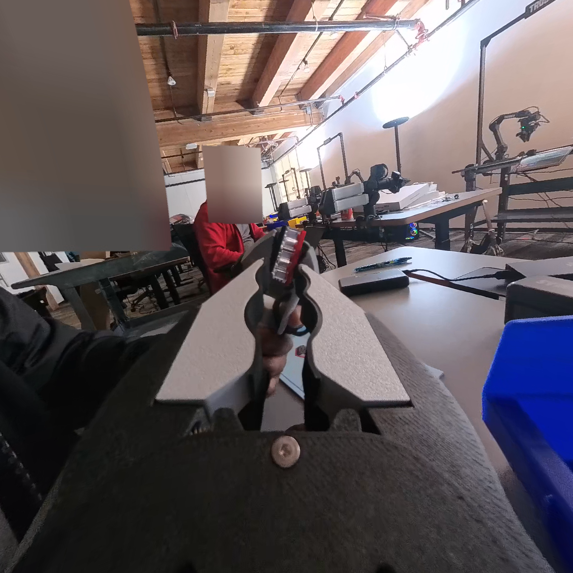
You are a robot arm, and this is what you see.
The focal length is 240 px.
Quick sanity check: the blue bin near <533, 387> more than 30cm out from the camera?
a) Yes
b) No
Answer:
b) No
I'm trying to tell which is farther from the camera, the spot at <112, 443> or the pen near <383, 263>.
a) the spot at <112, 443>
b) the pen near <383, 263>
Answer:
b) the pen near <383, 263>
Quick one: depth of the spot at <514, 366>?
a) 15.5cm
b) 77.4cm
c) 45.3cm
d) 26.5cm
Answer:
a) 15.5cm
How far away does the spot at <373, 56> sit from the point where this was shot?
a) 188.4cm
b) 407.1cm
Answer:
b) 407.1cm
